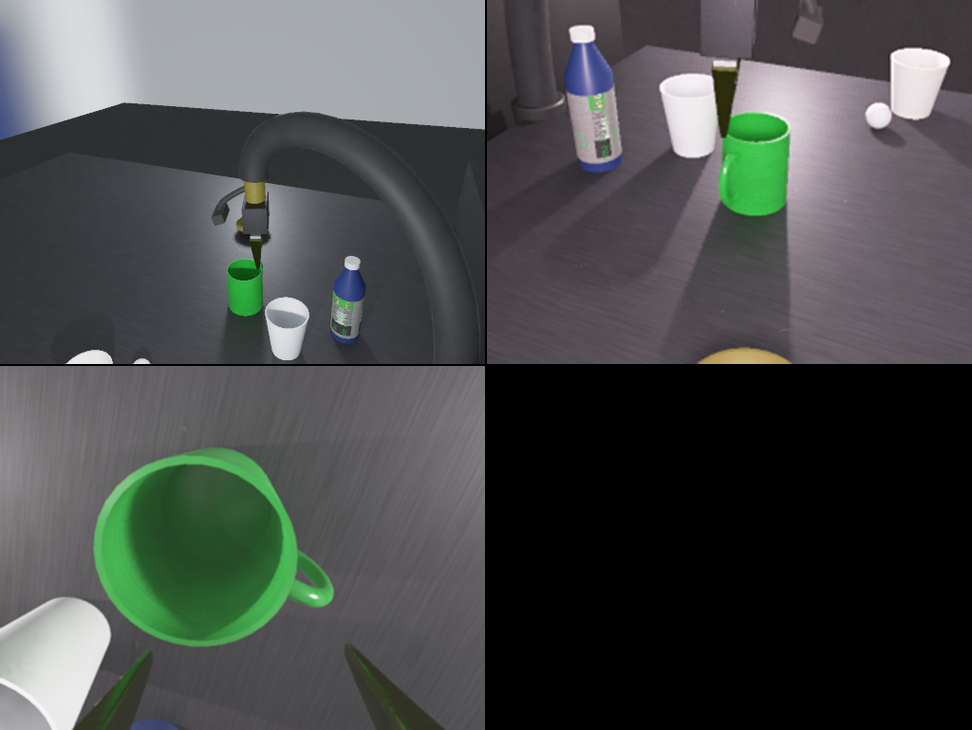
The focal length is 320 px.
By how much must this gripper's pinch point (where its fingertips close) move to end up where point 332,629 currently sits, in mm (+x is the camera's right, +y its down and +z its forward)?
(74, 26, 137)

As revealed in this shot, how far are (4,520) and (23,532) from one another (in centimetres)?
1.6

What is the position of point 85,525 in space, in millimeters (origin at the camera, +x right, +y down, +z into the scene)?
(-118, -17, 240)

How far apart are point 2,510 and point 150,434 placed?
12.7cm

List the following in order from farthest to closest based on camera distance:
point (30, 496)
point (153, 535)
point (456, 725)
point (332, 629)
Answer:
point (456, 725) → point (332, 629) → point (30, 496) → point (153, 535)

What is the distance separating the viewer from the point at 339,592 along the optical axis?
25.6 cm

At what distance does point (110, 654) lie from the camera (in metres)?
0.278

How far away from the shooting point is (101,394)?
0.690 ft

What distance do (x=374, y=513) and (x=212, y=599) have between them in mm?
136

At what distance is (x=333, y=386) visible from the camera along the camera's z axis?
207mm

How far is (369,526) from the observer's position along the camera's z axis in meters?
0.238

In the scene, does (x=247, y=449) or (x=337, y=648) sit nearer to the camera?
(x=247, y=449)

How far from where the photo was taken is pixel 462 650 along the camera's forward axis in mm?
273

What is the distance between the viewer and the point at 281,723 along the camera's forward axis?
30.2 centimetres

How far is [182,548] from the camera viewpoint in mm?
241

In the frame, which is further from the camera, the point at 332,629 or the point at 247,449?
the point at 332,629

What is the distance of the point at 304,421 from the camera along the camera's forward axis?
215 millimetres

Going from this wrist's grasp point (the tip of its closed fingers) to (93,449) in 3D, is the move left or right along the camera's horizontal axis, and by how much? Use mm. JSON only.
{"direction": "left", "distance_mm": 106}

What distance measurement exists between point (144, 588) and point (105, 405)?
131 millimetres

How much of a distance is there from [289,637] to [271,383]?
0.195 metres

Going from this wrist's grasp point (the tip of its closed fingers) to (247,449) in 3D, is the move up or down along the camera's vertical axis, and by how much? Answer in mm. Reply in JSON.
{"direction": "up", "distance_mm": 111}

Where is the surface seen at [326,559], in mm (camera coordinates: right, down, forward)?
(65, 9, 247)

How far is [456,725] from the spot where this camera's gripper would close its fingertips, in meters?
0.291

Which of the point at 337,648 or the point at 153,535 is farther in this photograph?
the point at 337,648

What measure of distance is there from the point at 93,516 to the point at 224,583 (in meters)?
0.114

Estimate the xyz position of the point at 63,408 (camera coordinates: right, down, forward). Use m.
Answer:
(-0.121, -0.093, 0.213)

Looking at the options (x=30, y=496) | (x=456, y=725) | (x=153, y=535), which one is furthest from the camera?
(x=456, y=725)
